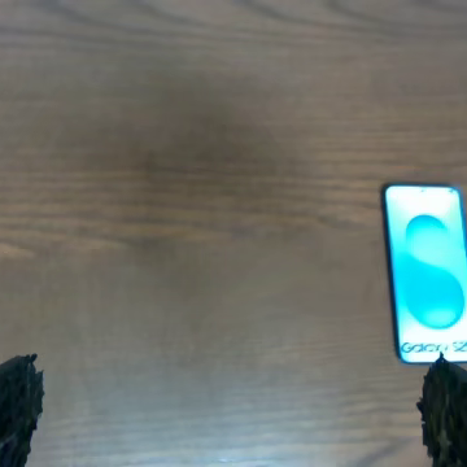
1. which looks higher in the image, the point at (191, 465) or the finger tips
In the image, the finger tips appear higher than the point at (191, 465).
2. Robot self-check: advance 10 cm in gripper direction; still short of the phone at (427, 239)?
yes
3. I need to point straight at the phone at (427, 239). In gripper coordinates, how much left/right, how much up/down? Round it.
To center the phone at (427, 239) on the tool axis, the gripper moves 17 cm right and 10 cm down.
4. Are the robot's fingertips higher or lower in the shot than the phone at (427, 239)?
In the shot, the robot's fingertips appear lower than the phone at (427, 239).
